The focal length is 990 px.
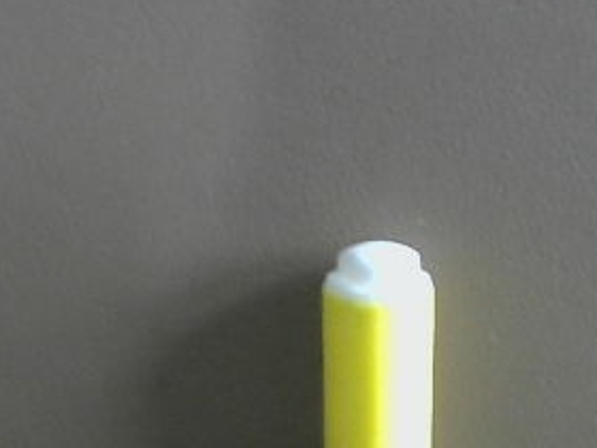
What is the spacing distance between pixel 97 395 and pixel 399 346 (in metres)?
0.050

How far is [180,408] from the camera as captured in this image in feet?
0.522

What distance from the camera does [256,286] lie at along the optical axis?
15.5 centimetres

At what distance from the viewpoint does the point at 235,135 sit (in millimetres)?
151

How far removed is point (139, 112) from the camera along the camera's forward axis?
151 millimetres

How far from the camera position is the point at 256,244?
0.154 m

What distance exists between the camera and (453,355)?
0.513 feet

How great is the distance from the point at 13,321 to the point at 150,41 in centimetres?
4.9

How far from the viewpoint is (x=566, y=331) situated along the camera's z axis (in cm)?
15.5

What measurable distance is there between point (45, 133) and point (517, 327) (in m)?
0.079

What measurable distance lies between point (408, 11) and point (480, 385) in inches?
2.32

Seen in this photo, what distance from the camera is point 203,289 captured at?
0.155m

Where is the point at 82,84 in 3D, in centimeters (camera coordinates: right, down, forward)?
(-3.3, -2.1, 15.0)

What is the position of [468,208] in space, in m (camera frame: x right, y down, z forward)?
(0.026, -0.003, 0.152)

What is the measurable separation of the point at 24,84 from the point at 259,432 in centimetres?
6.6

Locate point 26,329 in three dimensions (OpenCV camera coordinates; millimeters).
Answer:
(-43, 16, 157)

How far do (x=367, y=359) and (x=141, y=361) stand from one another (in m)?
0.037

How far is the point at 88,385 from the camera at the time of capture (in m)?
0.159
